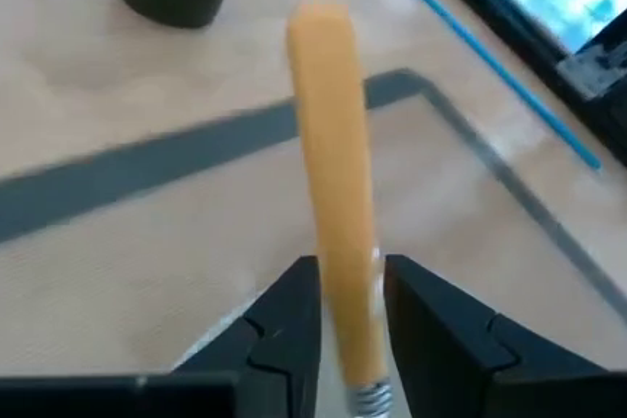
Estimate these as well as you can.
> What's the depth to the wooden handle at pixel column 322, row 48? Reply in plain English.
Close to 0.112 meters.
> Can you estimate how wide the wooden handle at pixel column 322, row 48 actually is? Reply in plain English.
0.014 meters
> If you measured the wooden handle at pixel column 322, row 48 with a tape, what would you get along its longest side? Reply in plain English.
It's 0.092 meters long.
